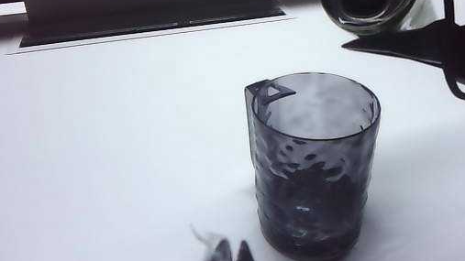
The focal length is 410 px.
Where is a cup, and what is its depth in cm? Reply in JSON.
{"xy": [312, 121], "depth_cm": 29.7}
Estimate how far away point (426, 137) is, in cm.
37.6
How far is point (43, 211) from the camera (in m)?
0.305
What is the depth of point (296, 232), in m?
0.254
